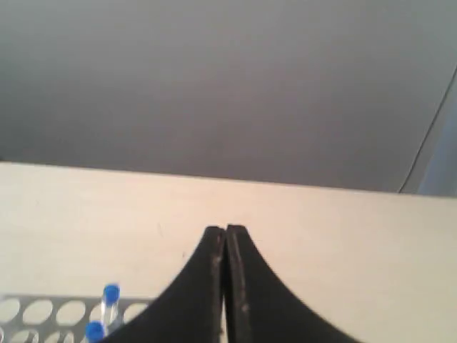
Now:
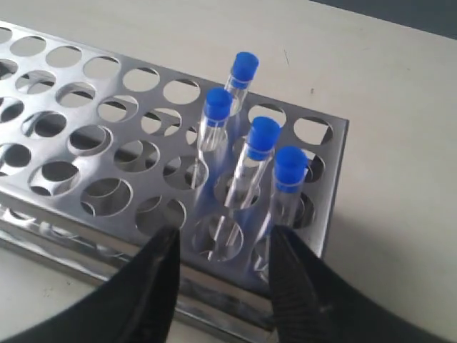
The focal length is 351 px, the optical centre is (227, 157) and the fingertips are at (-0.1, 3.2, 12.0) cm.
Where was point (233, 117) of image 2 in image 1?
[112, 323]
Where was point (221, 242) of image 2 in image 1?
out of view
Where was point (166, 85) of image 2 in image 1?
[59, 309]
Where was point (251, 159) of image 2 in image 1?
out of view
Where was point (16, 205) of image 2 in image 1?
out of view
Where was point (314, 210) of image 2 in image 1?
out of view
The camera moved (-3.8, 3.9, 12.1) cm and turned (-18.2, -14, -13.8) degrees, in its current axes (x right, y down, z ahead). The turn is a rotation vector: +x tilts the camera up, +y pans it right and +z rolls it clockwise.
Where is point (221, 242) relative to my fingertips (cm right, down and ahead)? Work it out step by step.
Match in image 1: out of view, so can't triangulate
Depth ≈ 14.5 cm
Right of the camera = (x − centre x) × depth ÷ focal length = (221 − 227) × 14.5 ÷ 351 = -0.2 cm
Down from the camera = (y − centre y) × depth ÷ focal length = (242 − 157) × 14.5 ÷ 351 = 3.5 cm
Offset = (right, down, depth) − fingertips = (-0.2, 3.5, 14.5) − (-0.1, 3.2, 12.0) = (-0.1, 0.3, 2.5) cm
Between the fingers? no
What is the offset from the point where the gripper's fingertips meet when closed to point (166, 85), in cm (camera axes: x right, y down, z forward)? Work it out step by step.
Match in image 1: (59, 309)
Lens distortion: small
With the camera's turn undone = (59, 309) rotated by (18.2, 14, 13.8) degrees = (148, 155)
Parallax in y = 155 − 85 = 70 px
Pixels from centre = 155 − 157 = -2 px
Depth = (focal length × move down − pixels from centre × move ahead) ÷ parallax = (351 × 3.9 − (-2) × 12.1) ÷ 70 = (1368.9 − (-24.2)) ÷ 70 = 1393.1 ÷ 70 = 19.9 cm
Right of the camera = (x − centre x) × depth ÷ focal length = (166 − 227) × 19.9 ÷ 351 = -3.5 cm
Down from the camera = (y − centre y) × depth ÷ focal length = (85 − 157) × 19.9 ÷ 351 = -4.1 cm
Offset = (right, down, depth) − fingertips = (-3.5, -4.1, 19.9) − (-0.1, 3.2, 12.0) = (-3.4, -7.3, 7.9) cm
Between the fingers? no
